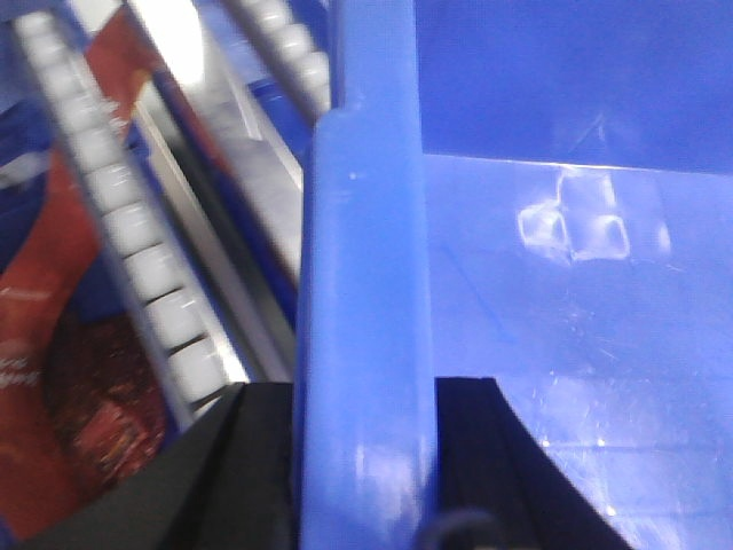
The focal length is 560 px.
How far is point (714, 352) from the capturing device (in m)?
0.292

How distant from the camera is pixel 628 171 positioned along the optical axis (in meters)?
0.328

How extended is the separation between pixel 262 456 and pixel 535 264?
242 mm

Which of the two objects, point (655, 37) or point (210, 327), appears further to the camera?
point (210, 327)

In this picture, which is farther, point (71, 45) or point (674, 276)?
point (71, 45)

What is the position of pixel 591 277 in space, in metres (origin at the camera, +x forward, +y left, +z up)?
(0.301, -0.127, -0.015)

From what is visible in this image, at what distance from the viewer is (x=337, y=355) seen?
0.084 meters

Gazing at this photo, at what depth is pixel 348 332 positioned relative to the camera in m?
0.087

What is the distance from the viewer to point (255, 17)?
1.505 ft

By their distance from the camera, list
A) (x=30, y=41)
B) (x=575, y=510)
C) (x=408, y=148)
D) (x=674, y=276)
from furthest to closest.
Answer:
(x=30, y=41) > (x=674, y=276) > (x=408, y=148) > (x=575, y=510)

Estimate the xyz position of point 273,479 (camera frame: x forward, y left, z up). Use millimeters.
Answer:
(80, 11, -32)

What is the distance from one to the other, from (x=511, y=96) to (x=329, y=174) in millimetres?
203

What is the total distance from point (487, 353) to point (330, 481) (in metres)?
0.213

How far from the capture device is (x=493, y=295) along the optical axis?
29.0 cm

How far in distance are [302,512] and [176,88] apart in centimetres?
38.1

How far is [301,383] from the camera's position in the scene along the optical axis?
8.5 cm

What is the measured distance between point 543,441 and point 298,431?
0.211m

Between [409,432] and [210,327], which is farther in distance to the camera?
[210,327]

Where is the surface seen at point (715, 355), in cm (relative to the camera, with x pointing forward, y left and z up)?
(29.1, -18.7, -5.4)

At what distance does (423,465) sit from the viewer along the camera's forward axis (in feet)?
0.257

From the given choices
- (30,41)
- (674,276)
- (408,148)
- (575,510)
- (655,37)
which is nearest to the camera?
(575,510)

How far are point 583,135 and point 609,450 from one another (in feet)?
0.523

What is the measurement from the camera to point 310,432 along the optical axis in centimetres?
8.0
